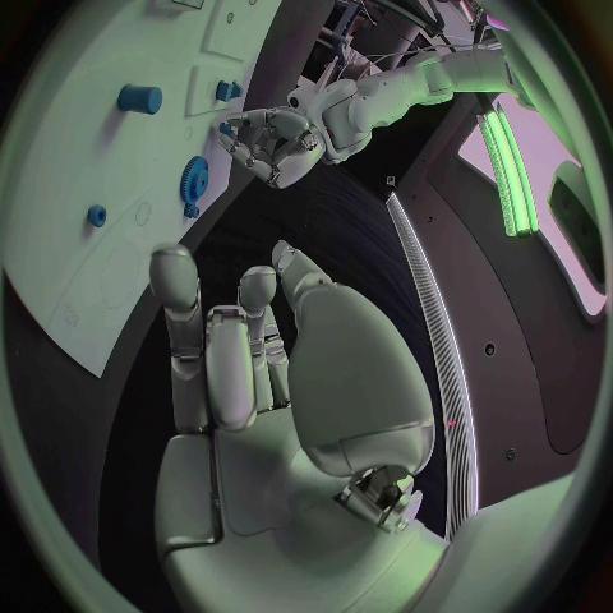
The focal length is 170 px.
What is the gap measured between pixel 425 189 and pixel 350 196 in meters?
1.236

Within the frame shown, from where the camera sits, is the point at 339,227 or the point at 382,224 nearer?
the point at 339,227

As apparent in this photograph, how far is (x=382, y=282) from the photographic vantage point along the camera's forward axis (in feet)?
4.847

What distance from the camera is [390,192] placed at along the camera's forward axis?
272.5 centimetres

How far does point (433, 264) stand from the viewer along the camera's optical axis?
1.706 m

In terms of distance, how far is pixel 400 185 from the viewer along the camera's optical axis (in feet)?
8.357

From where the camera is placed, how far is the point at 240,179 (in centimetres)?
46.2

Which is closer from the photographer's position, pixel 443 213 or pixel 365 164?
pixel 443 213

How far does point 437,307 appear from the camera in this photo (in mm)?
1561

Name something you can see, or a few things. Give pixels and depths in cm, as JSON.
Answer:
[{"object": "gear", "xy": [193, 179], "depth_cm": 19.7}]

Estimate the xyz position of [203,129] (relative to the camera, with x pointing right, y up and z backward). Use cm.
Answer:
(-14.1, 20.3, -17.3)

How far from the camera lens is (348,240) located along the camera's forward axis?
1.463m

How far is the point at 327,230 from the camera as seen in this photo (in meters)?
1.350

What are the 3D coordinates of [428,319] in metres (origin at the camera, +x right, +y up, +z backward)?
(1.449, -0.133, -1.647)

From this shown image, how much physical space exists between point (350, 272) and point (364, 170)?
2211mm

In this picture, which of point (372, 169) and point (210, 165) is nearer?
point (210, 165)

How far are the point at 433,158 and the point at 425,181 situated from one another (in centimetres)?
37.6

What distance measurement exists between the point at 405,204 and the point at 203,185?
10.130ft
